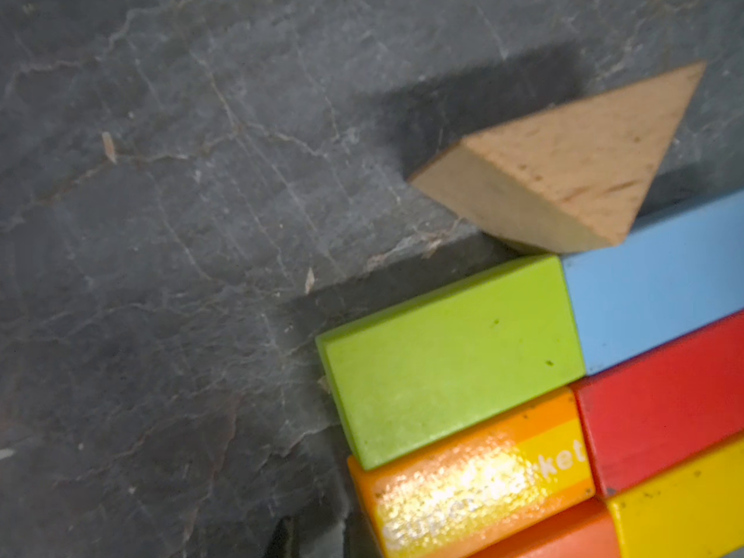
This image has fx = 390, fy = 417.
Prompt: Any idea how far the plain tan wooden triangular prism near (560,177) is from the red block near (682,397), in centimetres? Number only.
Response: 7.1

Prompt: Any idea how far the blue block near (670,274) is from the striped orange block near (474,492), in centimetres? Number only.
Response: 7.2

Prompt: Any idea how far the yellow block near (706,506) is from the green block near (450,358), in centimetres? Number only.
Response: 8.7

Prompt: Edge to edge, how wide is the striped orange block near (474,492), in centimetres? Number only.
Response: 2.9

